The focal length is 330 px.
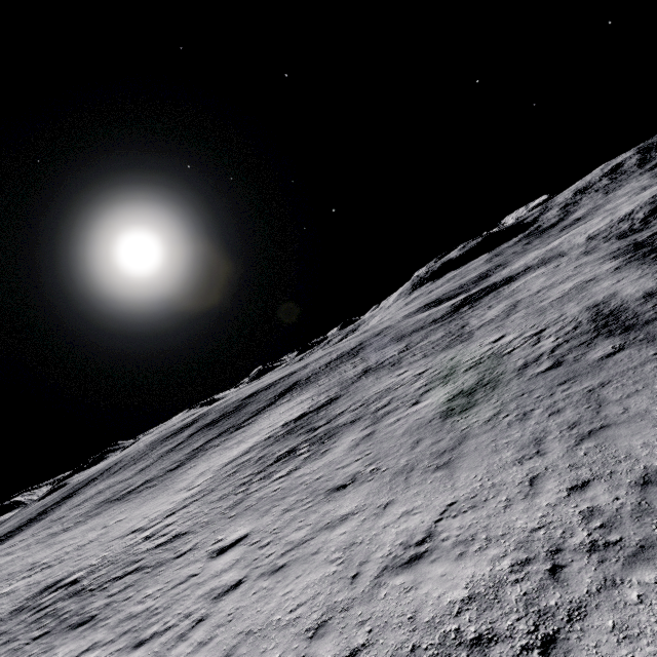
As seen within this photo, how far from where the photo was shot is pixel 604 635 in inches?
169

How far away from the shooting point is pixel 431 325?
139ft

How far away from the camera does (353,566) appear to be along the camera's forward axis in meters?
7.94

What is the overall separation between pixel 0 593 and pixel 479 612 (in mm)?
31453

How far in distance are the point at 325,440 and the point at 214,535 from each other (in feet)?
26.0

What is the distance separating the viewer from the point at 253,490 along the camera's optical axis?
58.5 ft

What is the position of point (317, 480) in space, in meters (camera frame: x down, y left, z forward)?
(6.81, 0.48, 14.67)

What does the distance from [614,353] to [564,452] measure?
6583mm

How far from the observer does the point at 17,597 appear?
18688 mm

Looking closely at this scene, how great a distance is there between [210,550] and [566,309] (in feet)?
76.6

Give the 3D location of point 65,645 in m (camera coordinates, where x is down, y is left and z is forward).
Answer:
(10.21, 8.49, 10.59)

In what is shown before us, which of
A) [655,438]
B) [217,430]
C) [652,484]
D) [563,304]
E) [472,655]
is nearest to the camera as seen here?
[472,655]

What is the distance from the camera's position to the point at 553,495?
7.19 metres

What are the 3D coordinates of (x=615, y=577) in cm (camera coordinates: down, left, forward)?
(375, -432, 495)

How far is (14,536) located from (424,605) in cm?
9227

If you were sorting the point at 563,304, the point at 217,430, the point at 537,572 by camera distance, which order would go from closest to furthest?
the point at 537,572, the point at 563,304, the point at 217,430

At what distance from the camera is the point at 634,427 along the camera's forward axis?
26.7 feet

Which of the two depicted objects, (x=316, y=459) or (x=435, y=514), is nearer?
(x=435, y=514)

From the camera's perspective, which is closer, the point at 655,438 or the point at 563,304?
the point at 655,438

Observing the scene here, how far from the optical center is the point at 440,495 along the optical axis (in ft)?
30.2

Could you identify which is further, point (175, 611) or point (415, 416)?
point (415, 416)

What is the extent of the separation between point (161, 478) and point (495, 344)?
36166 mm

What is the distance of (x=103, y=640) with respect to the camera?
985cm
